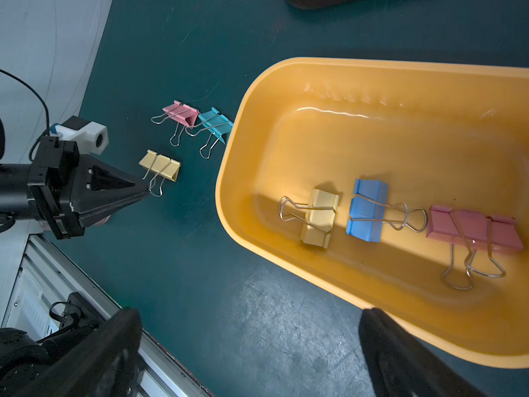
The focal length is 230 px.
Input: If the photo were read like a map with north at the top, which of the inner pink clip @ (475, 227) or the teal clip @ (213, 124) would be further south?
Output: the inner pink clip
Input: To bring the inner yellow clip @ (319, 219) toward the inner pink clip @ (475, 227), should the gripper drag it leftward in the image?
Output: no
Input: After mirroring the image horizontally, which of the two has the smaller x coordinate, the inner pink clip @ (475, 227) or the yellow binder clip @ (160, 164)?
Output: the inner pink clip
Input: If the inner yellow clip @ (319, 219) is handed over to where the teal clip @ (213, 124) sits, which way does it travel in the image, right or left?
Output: left
